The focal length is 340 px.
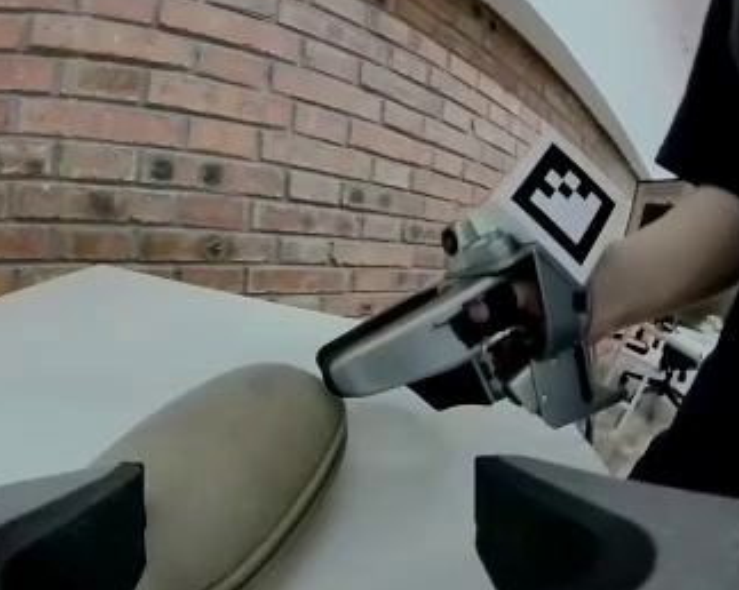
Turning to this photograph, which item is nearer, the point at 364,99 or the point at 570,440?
the point at 570,440

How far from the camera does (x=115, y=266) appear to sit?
0.43 metres

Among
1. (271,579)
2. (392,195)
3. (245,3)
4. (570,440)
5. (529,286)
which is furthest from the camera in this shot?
(392,195)

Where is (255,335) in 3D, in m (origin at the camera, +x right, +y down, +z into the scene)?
(-0.115, 0.041, 0.335)

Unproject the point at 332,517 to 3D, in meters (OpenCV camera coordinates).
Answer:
(-0.016, 0.114, 0.157)

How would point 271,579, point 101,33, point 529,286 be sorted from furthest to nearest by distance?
point 101,33 > point 529,286 > point 271,579

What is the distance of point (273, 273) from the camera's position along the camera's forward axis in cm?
61.8

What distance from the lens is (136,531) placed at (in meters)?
0.06

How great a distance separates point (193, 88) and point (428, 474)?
0.56m

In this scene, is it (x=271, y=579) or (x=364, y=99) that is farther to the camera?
(x=364, y=99)

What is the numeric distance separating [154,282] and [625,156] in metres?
2.22

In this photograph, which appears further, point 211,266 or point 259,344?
point 211,266

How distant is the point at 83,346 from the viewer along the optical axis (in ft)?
0.74

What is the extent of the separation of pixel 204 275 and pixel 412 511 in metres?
0.49

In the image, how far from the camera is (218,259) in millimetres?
541

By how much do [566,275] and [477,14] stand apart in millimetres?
911

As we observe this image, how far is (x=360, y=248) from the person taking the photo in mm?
731

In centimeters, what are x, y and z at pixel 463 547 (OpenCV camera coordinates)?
(5.3, 13.0, 15.6)

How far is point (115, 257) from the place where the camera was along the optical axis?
0.43 meters

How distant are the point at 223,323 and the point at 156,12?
1.519 feet

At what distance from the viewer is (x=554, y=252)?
0.546 ft

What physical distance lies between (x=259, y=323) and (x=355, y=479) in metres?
0.22

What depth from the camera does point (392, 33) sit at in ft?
2.00
